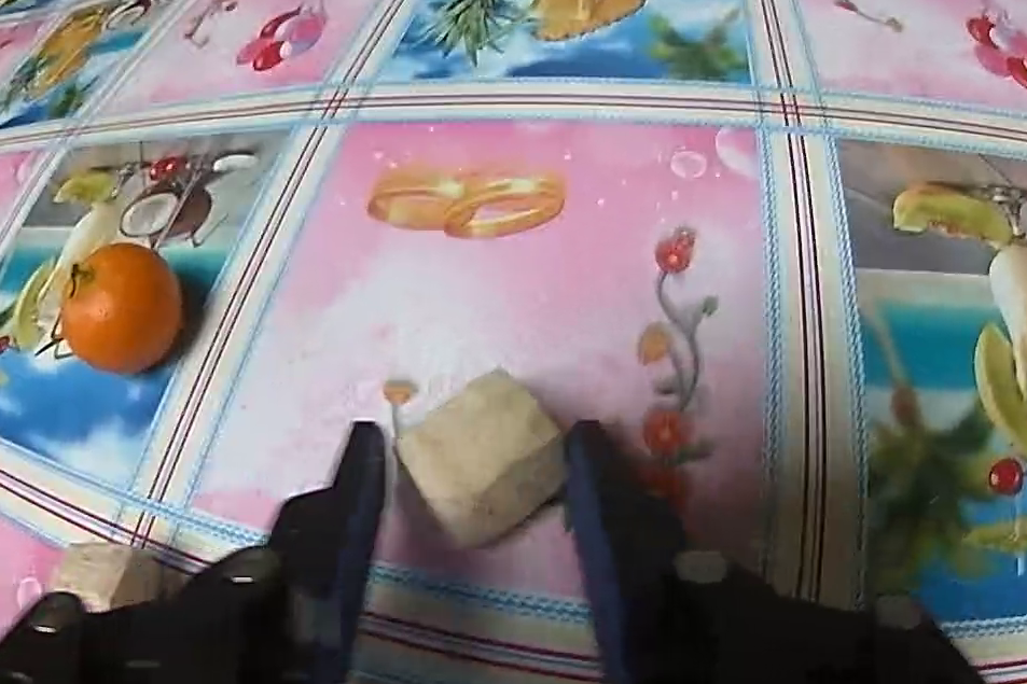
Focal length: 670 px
Looking from the camera, where would a wedge on the pale beige cube-like chunk stop it from drifting sideways into the orange at column 121, row 308, left or right?

left

Taking error as where the robot ended minus where it should be, in image x increasing rightward: if it should be at the orange at column 121, row 308 but ended at the pale beige cube-like chunk, is the error positive or negative?

positive

